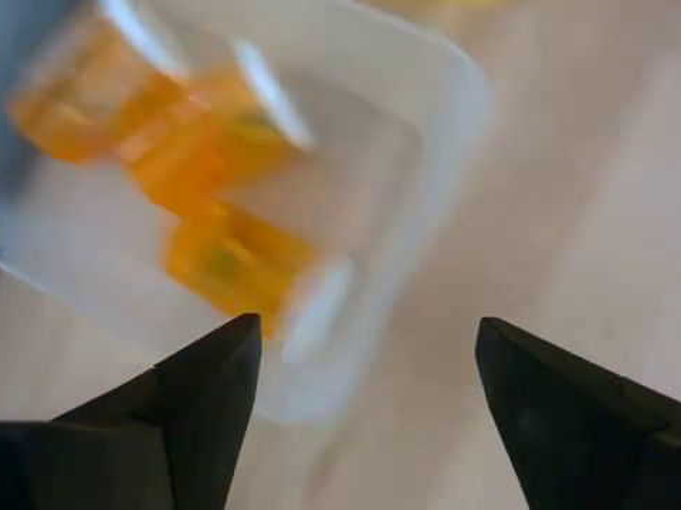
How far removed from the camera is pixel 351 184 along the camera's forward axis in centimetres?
20.0

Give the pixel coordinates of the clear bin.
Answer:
(424, 129)

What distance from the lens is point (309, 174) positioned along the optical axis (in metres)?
0.202

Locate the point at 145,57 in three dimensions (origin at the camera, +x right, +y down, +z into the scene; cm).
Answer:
(-7.4, -7.5, 17.2)

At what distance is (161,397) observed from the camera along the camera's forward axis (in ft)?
0.214

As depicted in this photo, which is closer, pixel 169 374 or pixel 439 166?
pixel 169 374

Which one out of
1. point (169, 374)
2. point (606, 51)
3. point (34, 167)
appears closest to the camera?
point (169, 374)

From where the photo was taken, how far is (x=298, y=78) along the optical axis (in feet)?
0.662

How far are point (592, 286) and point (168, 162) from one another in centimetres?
17.6

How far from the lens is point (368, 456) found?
0.198 metres

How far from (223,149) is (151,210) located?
5.9cm

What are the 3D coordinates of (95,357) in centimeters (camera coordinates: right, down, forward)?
(-11.5, 4.8, 21.1)

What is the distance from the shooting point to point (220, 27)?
0.674 ft

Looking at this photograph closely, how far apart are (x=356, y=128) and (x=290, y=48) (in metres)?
0.047

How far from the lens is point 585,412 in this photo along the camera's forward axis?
0.068 metres

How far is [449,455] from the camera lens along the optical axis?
19.5 cm

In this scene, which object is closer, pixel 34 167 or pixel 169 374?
pixel 169 374

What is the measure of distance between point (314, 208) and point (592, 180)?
116mm
